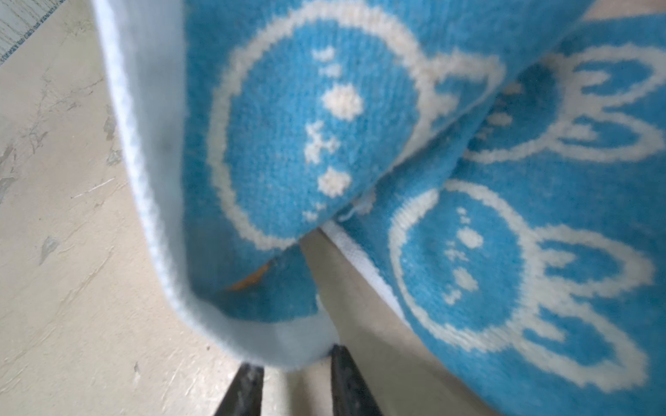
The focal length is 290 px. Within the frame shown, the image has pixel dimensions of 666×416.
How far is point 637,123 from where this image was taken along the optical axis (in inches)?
3.75

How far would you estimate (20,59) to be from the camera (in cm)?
31.7

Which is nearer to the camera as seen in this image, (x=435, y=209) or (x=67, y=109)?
(x=435, y=209)

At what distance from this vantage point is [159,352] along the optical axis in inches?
4.72

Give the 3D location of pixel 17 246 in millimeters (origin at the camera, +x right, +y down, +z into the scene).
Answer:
(-221, 26, 177)

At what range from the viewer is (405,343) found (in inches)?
3.89

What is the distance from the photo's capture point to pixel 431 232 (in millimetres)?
97

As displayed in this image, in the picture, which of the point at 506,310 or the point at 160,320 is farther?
the point at 160,320

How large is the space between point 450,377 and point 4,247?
28.6cm

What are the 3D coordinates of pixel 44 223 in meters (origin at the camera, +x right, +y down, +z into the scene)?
(-0.201, 0.010, 0.177)

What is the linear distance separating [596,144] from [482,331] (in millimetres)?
63

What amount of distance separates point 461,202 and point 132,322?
0.151 m

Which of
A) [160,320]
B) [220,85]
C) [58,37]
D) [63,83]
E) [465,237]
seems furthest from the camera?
[58,37]

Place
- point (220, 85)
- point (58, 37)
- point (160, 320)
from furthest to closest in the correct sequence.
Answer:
point (58, 37), point (160, 320), point (220, 85)

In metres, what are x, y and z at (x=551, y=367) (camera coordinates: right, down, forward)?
(0.054, 0.038, 0.081)

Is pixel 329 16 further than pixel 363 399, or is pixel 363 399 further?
pixel 363 399

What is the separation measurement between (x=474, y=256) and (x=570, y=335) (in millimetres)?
27

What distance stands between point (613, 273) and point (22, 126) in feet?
1.364

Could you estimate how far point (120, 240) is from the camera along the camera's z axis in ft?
0.497

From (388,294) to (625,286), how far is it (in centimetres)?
5.9

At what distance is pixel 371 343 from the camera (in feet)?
0.332

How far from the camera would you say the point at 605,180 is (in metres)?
0.093

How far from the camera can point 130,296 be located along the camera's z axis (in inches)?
5.33
